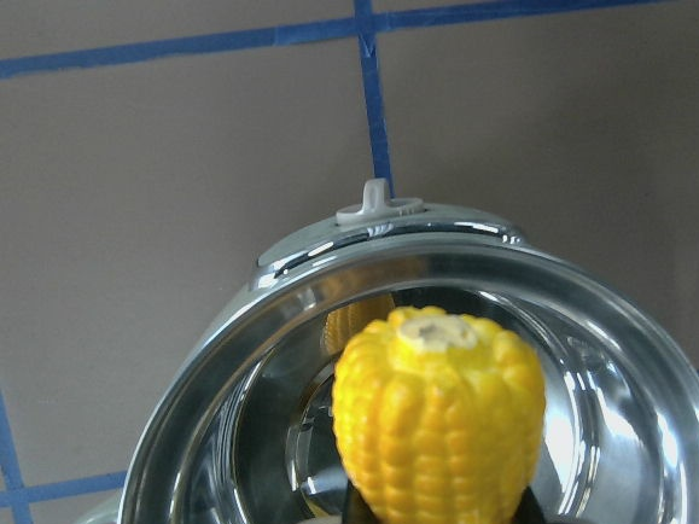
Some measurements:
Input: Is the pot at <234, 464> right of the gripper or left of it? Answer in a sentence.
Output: To reach the pot at <234, 464>, the hand has to go left.
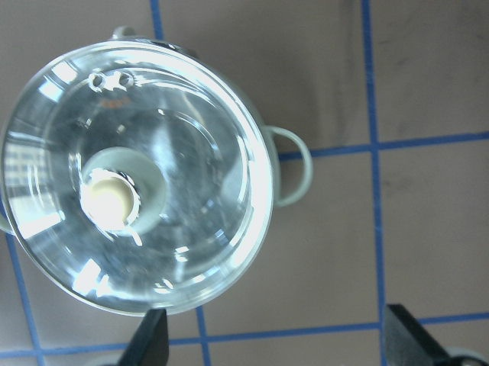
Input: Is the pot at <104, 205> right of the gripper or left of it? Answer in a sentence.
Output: To reach the pot at <104, 205>, the hand has to go left.
